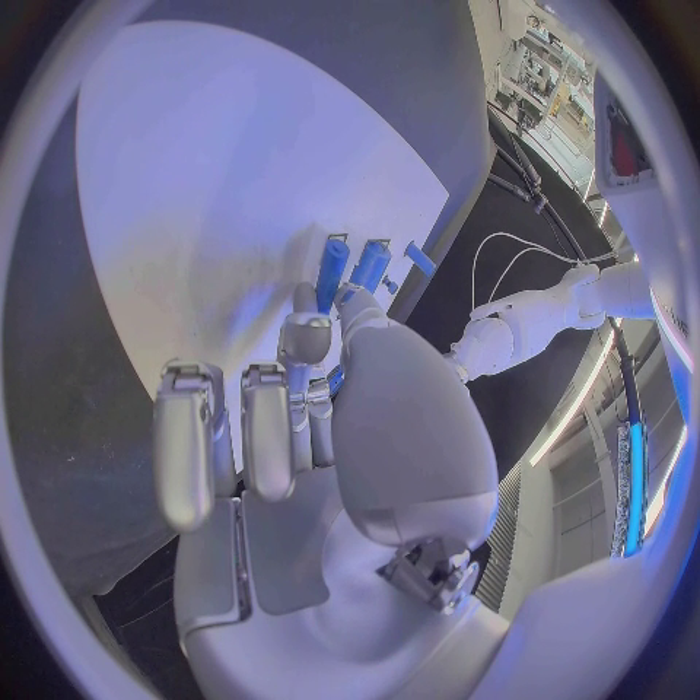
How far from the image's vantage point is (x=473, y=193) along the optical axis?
39.1cm

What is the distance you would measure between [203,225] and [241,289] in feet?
0.127

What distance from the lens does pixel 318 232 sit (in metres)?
0.118

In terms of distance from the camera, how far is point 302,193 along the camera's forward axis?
3.59 inches

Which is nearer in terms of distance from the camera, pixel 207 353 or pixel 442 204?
pixel 207 353

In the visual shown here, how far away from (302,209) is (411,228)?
0.597 feet

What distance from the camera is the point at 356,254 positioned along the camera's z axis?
0.161m

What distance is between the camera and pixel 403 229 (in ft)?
0.686

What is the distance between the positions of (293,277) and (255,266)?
32 millimetres

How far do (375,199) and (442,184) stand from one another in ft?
0.537

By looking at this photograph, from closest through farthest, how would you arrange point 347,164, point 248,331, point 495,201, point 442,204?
1. point 347,164
2. point 248,331
3. point 442,204
4. point 495,201

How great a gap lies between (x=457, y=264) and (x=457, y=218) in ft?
0.768

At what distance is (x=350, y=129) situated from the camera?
0.083m

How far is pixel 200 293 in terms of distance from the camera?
0.080m

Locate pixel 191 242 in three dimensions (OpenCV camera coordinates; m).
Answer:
(-0.063, -0.035, 0.063)

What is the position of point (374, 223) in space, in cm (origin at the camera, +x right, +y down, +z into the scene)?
(2.8, -8.9, 15.9)

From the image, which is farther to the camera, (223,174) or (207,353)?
(207,353)

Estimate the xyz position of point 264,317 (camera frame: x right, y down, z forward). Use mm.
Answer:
(-53, -17, 127)

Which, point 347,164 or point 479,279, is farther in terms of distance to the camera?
point 479,279

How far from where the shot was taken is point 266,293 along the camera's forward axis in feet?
0.380

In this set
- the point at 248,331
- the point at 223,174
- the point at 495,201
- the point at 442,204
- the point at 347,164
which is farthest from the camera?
the point at 495,201

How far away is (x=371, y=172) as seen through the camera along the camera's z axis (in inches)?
4.59

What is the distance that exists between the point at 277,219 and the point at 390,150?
9.7cm
